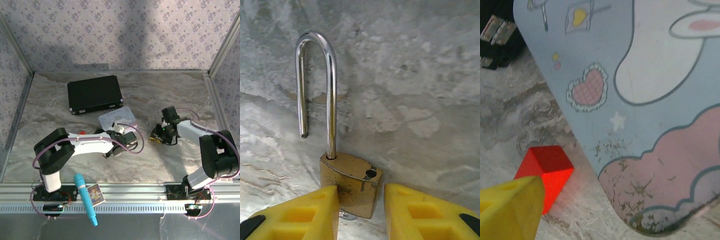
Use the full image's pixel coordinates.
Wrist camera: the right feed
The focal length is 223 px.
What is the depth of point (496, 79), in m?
0.292
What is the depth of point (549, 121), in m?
0.213
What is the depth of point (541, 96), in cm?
22.4
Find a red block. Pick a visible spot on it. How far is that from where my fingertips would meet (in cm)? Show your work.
Where the fingertips would meet: at (634, 188), depth: about 9.3 cm
Red block: at (548, 169), depth: about 16.8 cm
Ahead = object depth - fingertip depth = 16.8 - 9.3 = 7.5 cm
Right of the fingertips: about -6.4 cm
Down from the fingertips: about 1.4 cm
Distance = sqrt(ahead^2 + right^2 + down^2) = sqrt(7.5^2 + (-6.4)^2 + 1.4^2) = 10.0 cm
